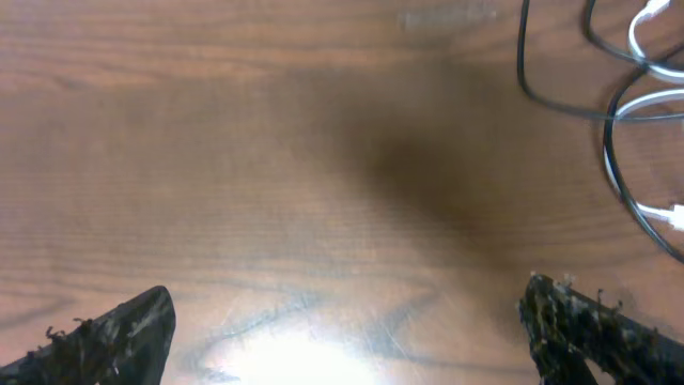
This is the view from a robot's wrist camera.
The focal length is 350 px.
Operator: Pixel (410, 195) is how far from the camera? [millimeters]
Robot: 264
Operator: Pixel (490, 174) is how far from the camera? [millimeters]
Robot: 263
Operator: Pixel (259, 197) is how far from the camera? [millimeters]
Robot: 271
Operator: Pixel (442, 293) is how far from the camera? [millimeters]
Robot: 248
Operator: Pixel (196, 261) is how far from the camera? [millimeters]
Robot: 264
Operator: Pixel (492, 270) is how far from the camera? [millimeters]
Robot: 249
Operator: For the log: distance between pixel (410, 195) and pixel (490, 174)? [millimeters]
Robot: 62
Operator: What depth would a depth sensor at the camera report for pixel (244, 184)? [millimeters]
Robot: 274
